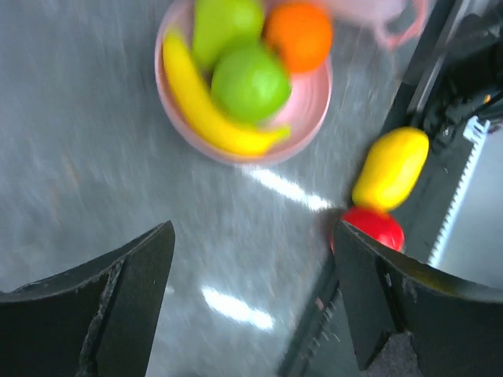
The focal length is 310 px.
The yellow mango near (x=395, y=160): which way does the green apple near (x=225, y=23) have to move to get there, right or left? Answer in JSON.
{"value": "right"}
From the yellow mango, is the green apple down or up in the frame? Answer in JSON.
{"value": "up"}
